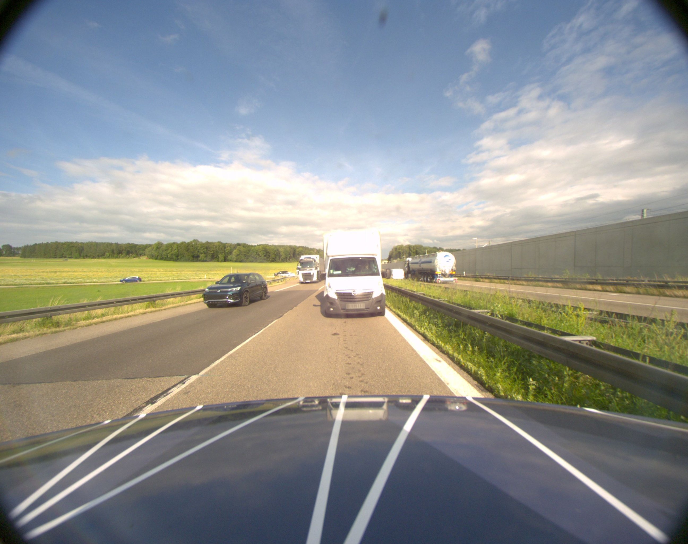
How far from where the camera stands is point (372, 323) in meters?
7.68

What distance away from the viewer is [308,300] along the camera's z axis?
13910mm

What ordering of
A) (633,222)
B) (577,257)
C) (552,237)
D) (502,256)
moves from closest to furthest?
(633,222) < (577,257) < (552,237) < (502,256)

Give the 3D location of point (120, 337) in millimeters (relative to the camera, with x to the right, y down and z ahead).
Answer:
(-6472, 1799, 6948)

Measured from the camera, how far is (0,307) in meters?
24.4

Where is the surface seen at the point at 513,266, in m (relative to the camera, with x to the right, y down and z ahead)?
(25.21, -1.16, 36.18)

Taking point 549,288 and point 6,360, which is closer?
point 6,360

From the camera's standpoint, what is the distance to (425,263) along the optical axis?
3226cm

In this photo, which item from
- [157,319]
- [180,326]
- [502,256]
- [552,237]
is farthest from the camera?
[502,256]

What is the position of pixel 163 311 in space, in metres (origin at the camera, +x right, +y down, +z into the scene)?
(-8.56, 1.75, 11.38)

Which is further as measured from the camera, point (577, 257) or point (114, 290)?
point (114, 290)

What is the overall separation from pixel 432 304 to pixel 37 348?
33.8 ft

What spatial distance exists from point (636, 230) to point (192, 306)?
3485 cm

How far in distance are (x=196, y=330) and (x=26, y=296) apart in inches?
1974

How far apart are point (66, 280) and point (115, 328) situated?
8186 cm

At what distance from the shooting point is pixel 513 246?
36.1 meters

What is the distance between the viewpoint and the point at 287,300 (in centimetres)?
1419

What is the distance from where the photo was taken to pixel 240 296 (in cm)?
1126

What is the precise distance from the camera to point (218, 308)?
40.1 ft

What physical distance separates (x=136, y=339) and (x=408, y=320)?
304 inches

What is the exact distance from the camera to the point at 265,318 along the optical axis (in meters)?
8.85

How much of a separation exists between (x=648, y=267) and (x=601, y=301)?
14.0m

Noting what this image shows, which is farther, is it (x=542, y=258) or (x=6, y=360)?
(x=542, y=258)
